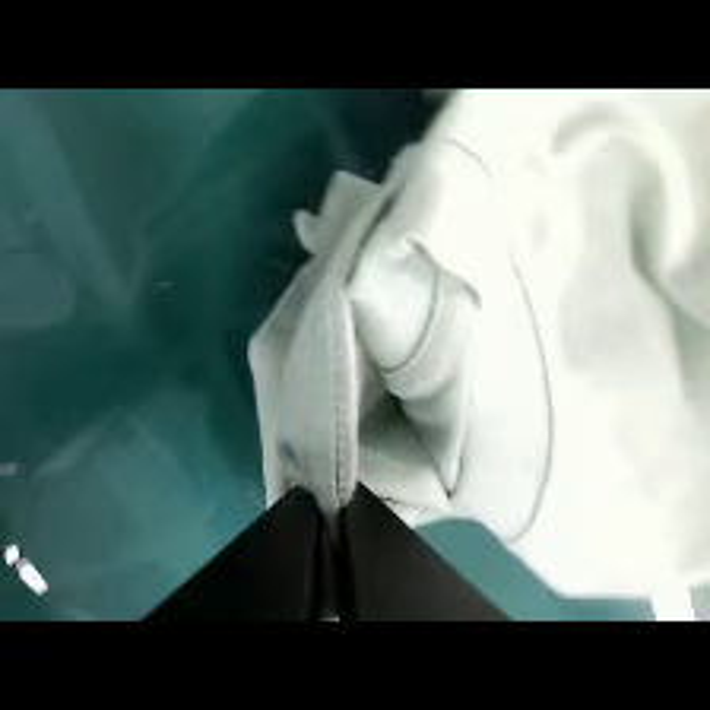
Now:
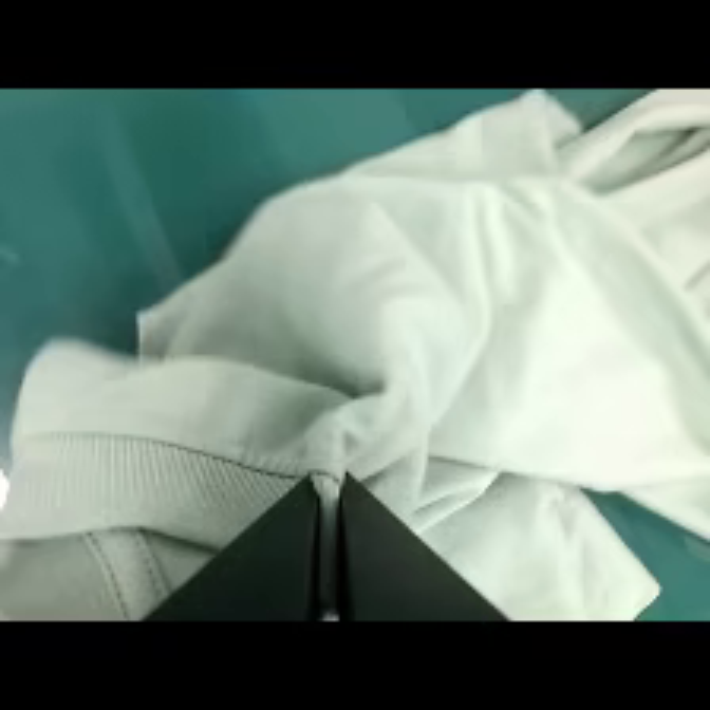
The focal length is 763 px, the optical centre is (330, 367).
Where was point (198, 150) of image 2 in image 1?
out of view
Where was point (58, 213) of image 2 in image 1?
out of view
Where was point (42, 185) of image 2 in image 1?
out of view
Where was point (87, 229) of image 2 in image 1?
out of view
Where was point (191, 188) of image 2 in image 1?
out of view
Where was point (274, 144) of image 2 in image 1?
out of view
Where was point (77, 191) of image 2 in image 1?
out of view
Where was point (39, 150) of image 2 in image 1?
out of view
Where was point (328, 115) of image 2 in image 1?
out of view
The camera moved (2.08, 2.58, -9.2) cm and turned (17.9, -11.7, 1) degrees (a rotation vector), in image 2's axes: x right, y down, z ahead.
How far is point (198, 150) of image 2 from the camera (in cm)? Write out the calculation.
Same point in image 1: out of view, so can't triangulate
Depth ~ 32.0 cm
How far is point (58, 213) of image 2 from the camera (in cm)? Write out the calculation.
Same point in image 1: out of view, so can't triangulate
Depth ~ 30.2 cm
